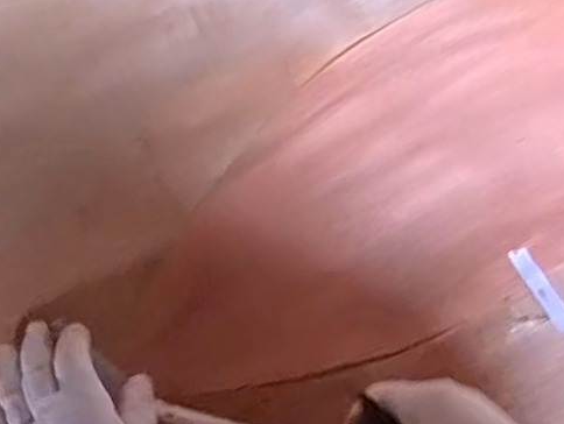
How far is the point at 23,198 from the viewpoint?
525mm

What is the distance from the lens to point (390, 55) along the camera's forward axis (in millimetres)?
557

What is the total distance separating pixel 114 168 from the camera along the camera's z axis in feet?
1.736

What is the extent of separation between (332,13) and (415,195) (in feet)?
0.488

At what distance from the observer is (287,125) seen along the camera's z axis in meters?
0.541

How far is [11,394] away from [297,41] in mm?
308

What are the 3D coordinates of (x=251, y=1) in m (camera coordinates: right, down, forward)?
(-0.023, -0.153, 0.568)

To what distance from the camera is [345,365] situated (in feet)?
1.639

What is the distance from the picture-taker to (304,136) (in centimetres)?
53.8

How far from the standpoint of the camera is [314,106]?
1.786ft

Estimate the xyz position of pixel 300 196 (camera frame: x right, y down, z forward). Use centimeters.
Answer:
(1.2, -1.1, 52.6)

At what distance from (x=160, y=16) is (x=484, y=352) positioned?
325 mm

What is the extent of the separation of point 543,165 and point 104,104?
1.013 feet

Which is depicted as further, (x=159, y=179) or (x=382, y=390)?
(x=159, y=179)

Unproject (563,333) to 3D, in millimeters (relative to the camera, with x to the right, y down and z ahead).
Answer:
(183, 80, 506)

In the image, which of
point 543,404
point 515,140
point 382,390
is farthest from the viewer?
point 515,140

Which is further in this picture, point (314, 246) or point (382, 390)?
point (314, 246)

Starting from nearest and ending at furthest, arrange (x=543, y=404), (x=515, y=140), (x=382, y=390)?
(x=382, y=390), (x=543, y=404), (x=515, y=140)

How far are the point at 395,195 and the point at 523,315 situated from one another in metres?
0.115

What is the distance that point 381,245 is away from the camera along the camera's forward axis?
0.517 m

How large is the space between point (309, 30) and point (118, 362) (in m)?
0.269

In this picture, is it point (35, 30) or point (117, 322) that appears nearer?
point (117, 322)

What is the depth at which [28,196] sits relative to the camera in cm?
52.5
